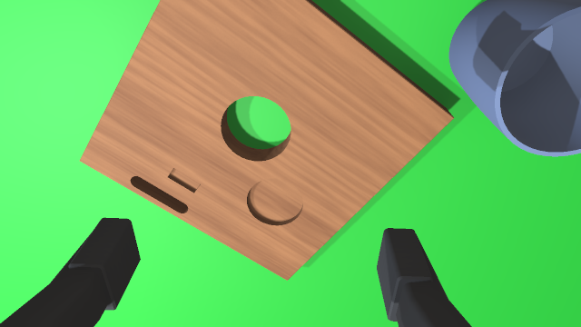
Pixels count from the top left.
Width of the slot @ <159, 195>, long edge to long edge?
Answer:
Roughly 10 mm
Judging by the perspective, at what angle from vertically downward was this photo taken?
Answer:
Roughly 29 deg
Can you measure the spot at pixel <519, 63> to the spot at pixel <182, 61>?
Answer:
Roughly 209 mm
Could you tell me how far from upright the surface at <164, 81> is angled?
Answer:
Roughly 90 deg
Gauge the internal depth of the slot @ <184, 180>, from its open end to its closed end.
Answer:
Roughly 4 mm
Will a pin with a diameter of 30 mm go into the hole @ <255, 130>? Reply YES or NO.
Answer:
YES
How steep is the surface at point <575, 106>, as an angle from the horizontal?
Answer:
Roughly 88 deg
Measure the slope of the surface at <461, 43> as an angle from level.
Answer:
Roughly 86 deg
